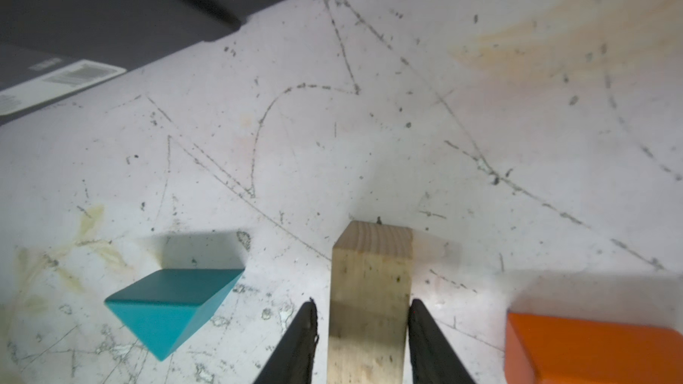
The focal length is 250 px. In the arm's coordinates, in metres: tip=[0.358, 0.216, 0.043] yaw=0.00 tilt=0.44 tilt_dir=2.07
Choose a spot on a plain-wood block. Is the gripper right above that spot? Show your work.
Plain-wood block: pixel (371, 301)
Going straight down, the gripper lands at: (360, 316)
Offset right in the picture ≈ 0.005 m
Offset up in the picture ≈ 0.008 m
Picture right, in the arm's axes = (cos(yaw), sin(yaw)) = (cos(0.00), sin(0.00)) = (1.000, 0.000)
Picture up, in the arm's axes = (-sin(yaw), cos(yaw)) = (0.000, 1.000)
Move = offset right · picture right + offset up · picture up = 0.005 · (1.000, 0.000) + 0.008 · (0.000, 1.000) = (0.005, 0.008) m
Goal = tip + move = (0.358, 0.216) + (0.005, 0.008) = (0.363, 0.224) m
Length of the move = √(0.005² + 0.008²) = 0.009 m
Lined up (within 0.02 m)? 0.009 < 0.02, so yes
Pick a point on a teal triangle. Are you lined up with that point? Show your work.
Teal triangle: pixel (173, 305)
Going straight down, the gripper lands at: (360, 316)
Offset right in the picture ≈ -0.083 m
Offset up in the picture ≈ -0.006 m (as if seen from straight overhead; perspective puts the point's pixel above the landing spot)
Picture right, in the arm's axes = (cos(yaw), sin(yaw)) = (cos(0.00), sin(0.00)) = (1.000, 0.000)
Picture up, in the arm's axes = (-sin(yaw), cos(yaw)) = (0.000, 1.000)
Move = offset right · picture right + offset up · picture up = -0.083 · (1.000, 0.000) + (-0.006) · (0.000, 1.000) = (-0.083, -0.006) m
Goal = tip + move = (0.358, 0.216) + (-0.083, -0.006) = (0.275, 0.210) m
Length of the move = √((-0.083)² + (-0.006)²) = 0.083 m
Lined up (within 0.02 m)? 0.083 ≥ 0.02, so no
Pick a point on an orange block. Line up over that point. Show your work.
Orange block: pixel (611, 355)
Going straight down, the gripper lands at: (360, 316)
Offset right in the picture ≈ 0.087 m
Offset up in the picture ≈ -0.008 m
Picture right, in the arm's axes = (cos(yaw), sin(yaw)) = (cos(0.00), sin(0.00)) = (1.000, 0.000)
Picture up, in the arm's axes = (-sin(yaw), cos(yaw)) = (0.000, 1.000)
Move = offset right · picture right + offset up · picture up = 0.087 · (1.000, 0.000) + (-0.008) · (0.000, 1.000) = (0.087, -0.008) m
Goal = tip + move = (0.358, 0.216) + (0.087, -0.008) = (0.445, 0.208) m
Length of the move = √(0.087² + (-0.008)²) = 0.087 m
Lined up to begin with (within 0.02 m)? 0.087 ≥ 0.02, so no
